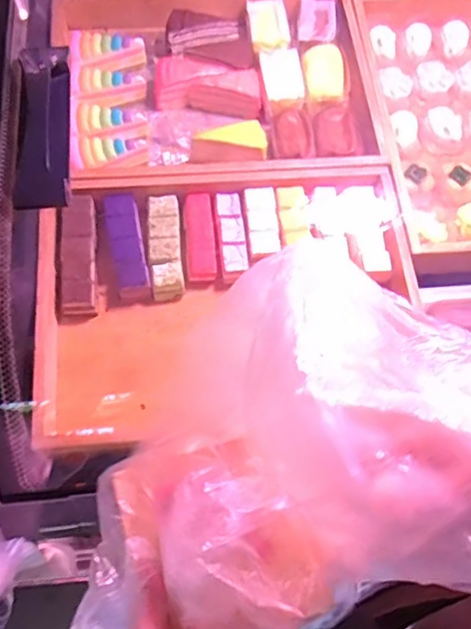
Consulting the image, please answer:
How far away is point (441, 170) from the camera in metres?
0.708

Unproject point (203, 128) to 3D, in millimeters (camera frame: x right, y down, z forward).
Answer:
(-42, -240, 744)

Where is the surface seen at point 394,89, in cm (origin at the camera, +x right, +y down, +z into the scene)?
(20.4, -29.0, 74.9)

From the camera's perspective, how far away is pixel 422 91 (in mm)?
772

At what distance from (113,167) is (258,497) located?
435 mm

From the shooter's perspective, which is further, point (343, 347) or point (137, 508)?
point (137, 508)

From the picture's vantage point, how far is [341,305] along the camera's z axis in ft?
1.222

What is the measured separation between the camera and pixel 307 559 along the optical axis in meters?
0.394

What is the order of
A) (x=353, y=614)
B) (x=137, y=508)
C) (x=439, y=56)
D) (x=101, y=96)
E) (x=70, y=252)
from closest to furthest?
1. (x=353, y=614)
2. (x=137, y=508)
3. (x=70, y=252)
4. (x=101, y=96)
5. (x=439, y=56)

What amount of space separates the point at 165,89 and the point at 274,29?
0.166m

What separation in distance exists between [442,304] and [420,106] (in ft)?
0.954

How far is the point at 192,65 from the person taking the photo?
71.8 centimetres

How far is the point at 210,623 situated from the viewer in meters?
0.376

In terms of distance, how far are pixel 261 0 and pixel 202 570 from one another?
2.310 ft

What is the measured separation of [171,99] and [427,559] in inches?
24.25

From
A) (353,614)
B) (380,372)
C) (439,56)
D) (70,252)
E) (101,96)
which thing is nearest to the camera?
(380,372)

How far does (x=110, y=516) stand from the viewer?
0.442 metres

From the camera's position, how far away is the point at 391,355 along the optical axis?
36.4 cm

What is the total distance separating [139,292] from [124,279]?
0.070 feet

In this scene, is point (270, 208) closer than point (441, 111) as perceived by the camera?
Yes

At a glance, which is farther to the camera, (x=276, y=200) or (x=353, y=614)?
(x=276, y=200)

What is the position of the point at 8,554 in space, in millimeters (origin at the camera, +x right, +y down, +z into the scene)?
(-192, 203, 480)

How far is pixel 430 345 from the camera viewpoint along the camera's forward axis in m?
0.375
